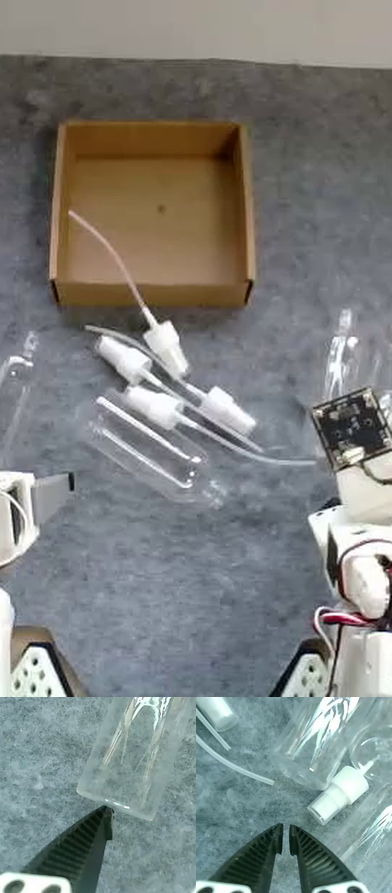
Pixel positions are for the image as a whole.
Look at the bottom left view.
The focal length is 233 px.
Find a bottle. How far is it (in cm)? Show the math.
Location: (146, 729)
Endpoints: (107, 711), (182, 741)
Span in pixels = sqrt((182 - 107)^2 + (741 - 711)^2) = 81 px
Real span: about 5.0 cm
Depth = focal length * real span / span in pixels = 233 * 5.0 / 81 = 14.4 cm
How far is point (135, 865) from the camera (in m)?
0.133
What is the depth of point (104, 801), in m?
0.139
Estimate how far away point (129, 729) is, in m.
0.143
